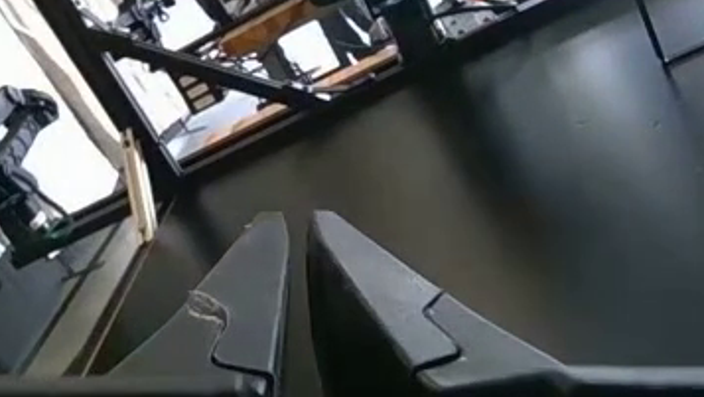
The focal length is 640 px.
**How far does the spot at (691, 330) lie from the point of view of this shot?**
Approximately 317 millimetres

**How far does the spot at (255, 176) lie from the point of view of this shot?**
Approximately 737 millimetres

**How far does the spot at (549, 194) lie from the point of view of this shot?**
Approximately 449 millimetres

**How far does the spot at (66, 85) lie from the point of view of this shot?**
Approximately 3274 millimetres

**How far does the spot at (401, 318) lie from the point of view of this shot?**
Approximately 72 millimetres

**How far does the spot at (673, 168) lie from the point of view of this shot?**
Approximately 415 millimetres

